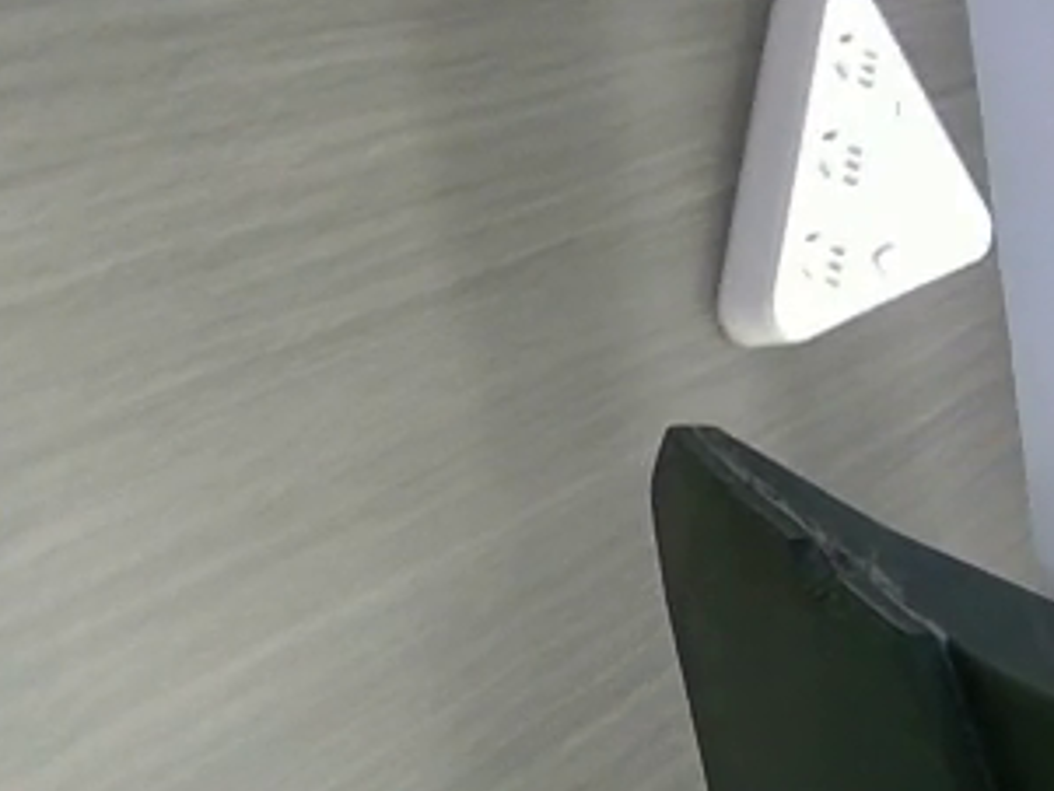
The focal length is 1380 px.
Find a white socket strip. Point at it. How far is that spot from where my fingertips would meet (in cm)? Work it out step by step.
Where the fingertips would meet: at (312, 445), depth ~ 14.9 cm
White socket strip: at (856, 197), depth ~ 53.0 cm
Forward = object depth - fingertip depth = 53.0 - 14.9 = 38.1 cm
Right of the fingertips ~ 20.2 cm
Down from the fingertips ~ -4.9 cm
Distance = sqrt(forward**2 + right**2 + down**2) = sqrt(38.1**2 + 20.2**2 + (-4.9)**2) = 43.4 cm
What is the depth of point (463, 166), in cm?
44.5
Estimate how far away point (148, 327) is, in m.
0.368
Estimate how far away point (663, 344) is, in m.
0.509
